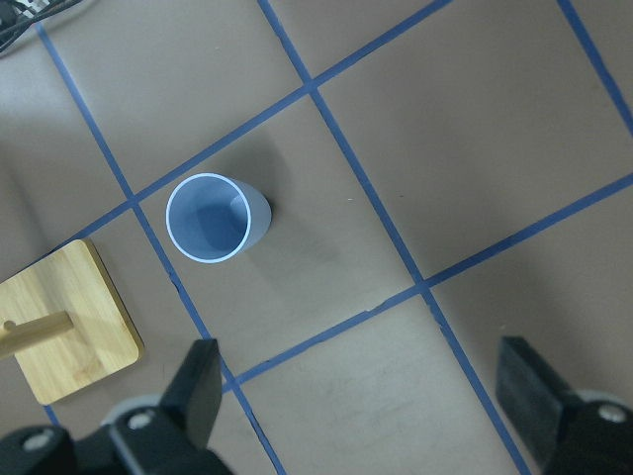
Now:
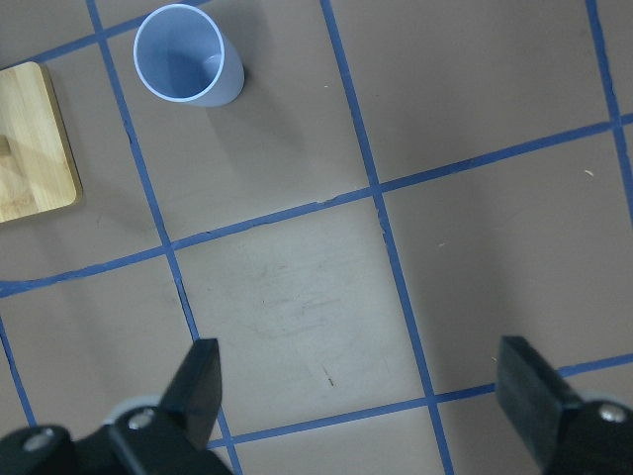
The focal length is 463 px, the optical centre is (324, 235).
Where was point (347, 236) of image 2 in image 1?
[405, 337]
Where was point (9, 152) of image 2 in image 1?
[72, 325]
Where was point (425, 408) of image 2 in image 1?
out of view
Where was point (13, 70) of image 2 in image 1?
[62, 251]
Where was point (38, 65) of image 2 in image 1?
[83, 241]
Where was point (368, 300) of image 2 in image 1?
[442, 397]
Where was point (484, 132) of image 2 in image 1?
[517, 207]
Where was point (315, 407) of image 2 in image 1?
out of view
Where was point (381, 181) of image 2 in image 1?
[425, 277]
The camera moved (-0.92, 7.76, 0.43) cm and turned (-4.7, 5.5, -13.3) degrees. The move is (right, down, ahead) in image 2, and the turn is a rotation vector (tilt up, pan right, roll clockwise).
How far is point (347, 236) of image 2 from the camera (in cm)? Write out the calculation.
In image 1: (405, 337)
Lens distortion: small
With the camera's turn undone = (405, 337) rotated by (4.7, -5.5, 13.3) degrees = (339, 308)
Shift in y = 308 − 236 = 72 px
Pixels from centre = 308 − 235 = 73 px
Depth = (focal length × move down − pixels from centre × move ahead) ÷ shift = (463 × 7.76 − 73 × 0.43) ÷ 72 = (3592.88 − 31.39) ÷ 72 = 3561.49 ÷ 72 = 49.5 cm
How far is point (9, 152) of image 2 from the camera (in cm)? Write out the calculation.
In image 1: (72, 325)
Lens distortion: small
With the camera's turn undone = (72, 325) rotated by (4.7, -5.5, 13.3) degrees = (3, 222)
Shift in y = 222 − 152 = 70 px
Pixels from centre = 222 − 235 = -13 px
Depth = (focal length × move down − pixels from centre × move ahead) ÷ shift = (463 × 7.76 − (-13) × 0.43) ÷ 70 = (3592.88 − (-5.59)) ÷ 70 = 3598.47 ÷ 70 = 51.4 cm
